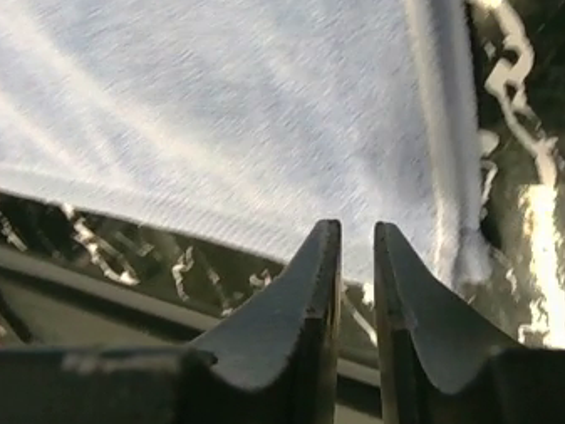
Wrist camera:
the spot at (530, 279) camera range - 0.170 meters
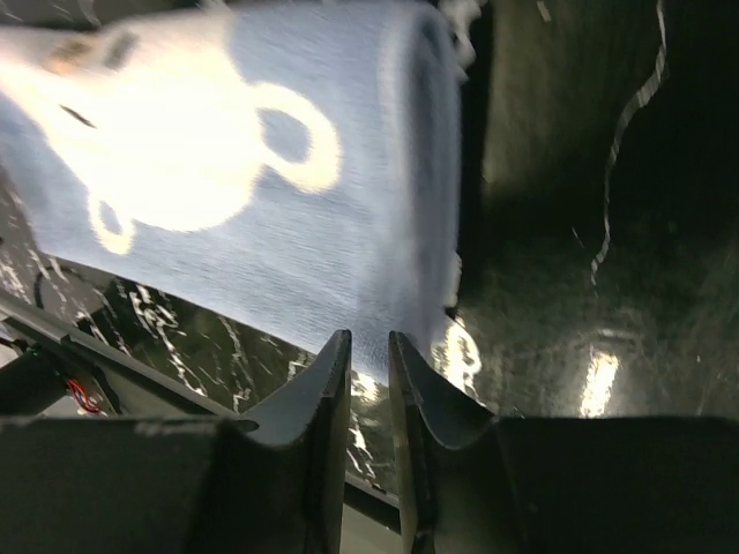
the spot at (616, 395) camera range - 0.146 meters
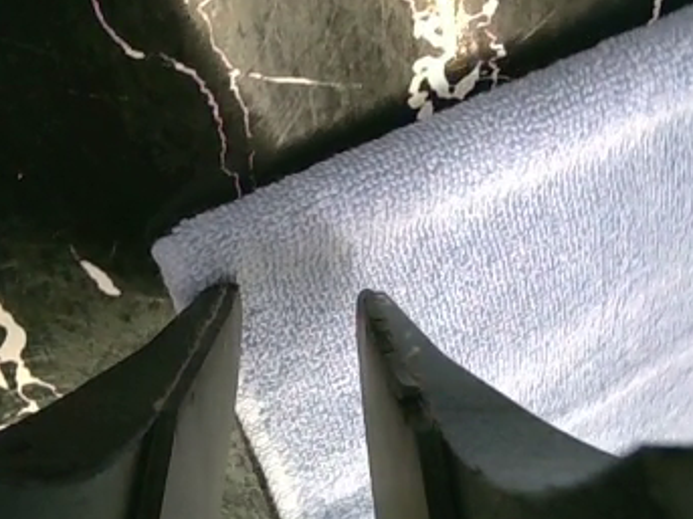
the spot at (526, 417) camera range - 0.088 meters
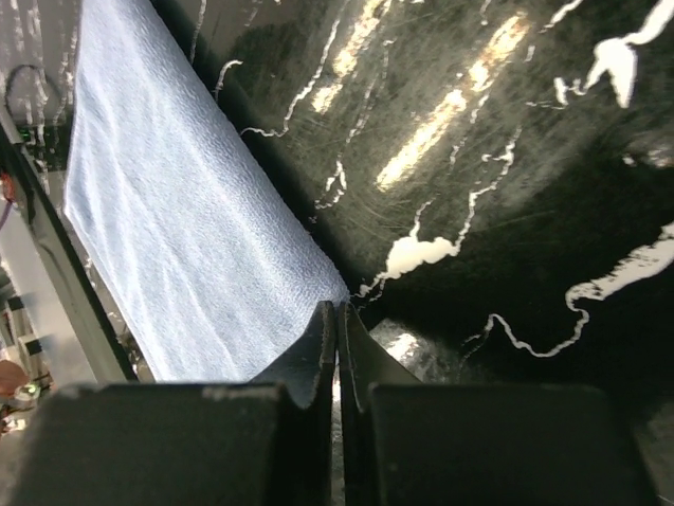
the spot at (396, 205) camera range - 0.132 meters
